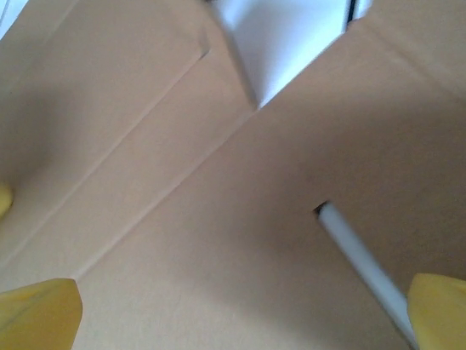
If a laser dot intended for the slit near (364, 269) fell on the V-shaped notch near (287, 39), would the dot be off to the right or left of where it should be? left
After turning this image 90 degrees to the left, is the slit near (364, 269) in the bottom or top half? top
